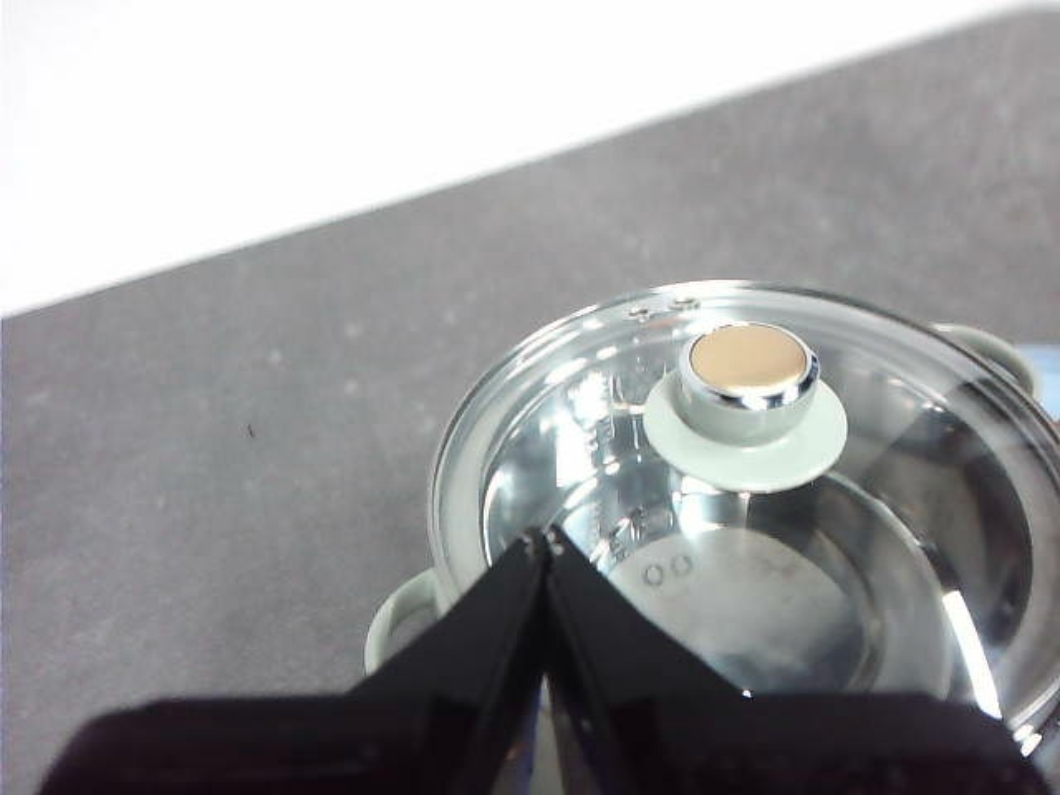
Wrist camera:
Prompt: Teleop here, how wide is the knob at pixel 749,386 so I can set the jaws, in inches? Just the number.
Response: 2.3

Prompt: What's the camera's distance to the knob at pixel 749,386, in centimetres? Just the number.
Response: 24.3

